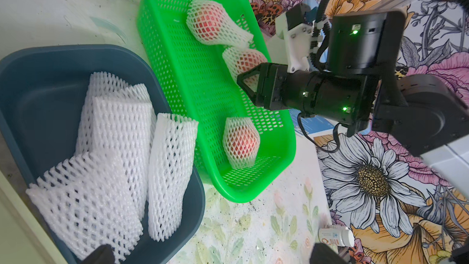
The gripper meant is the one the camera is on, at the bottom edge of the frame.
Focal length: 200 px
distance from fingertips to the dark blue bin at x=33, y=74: 10.0 in
